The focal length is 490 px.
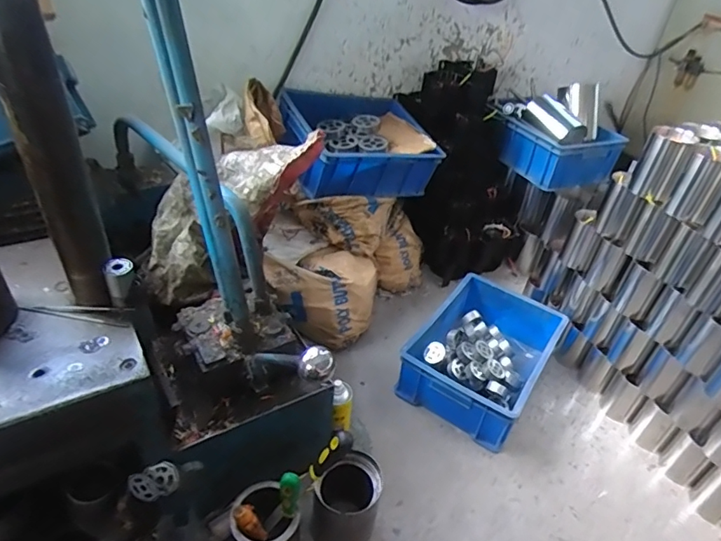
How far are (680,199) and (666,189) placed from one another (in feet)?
0.13

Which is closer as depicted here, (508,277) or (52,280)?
(52,280)

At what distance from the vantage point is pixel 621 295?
112.4cm

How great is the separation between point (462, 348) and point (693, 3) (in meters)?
1.80

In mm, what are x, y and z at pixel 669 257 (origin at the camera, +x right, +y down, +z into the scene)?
(648, -27, 999)

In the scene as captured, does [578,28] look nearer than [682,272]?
No

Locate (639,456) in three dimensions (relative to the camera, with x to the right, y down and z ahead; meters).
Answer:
(0.654, 0.437, 1.110)

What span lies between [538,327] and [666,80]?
54.28 inches

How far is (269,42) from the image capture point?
128.3 centimetres

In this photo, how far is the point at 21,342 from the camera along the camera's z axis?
674mm

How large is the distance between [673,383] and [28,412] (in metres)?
1.16

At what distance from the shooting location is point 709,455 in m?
0.97

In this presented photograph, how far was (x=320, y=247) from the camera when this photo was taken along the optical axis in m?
1.28

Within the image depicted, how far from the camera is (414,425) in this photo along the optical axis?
1.13 meters

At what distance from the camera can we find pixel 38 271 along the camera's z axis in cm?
78.8

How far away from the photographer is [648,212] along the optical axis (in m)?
1.03

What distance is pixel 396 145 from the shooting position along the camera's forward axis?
132.5 cm

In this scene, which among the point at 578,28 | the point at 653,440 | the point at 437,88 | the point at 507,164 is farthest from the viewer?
the point at 578,28

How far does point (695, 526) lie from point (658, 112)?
169.2 centimetres

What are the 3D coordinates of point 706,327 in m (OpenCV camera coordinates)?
(0.690, 0.113, 0.944)

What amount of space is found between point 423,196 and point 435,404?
62.0cm

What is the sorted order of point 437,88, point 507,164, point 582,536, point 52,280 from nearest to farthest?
point 52,280 < point 582,536 < point 437,88 < point 507,164

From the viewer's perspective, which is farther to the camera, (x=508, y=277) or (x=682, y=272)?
(x=508, y=277)
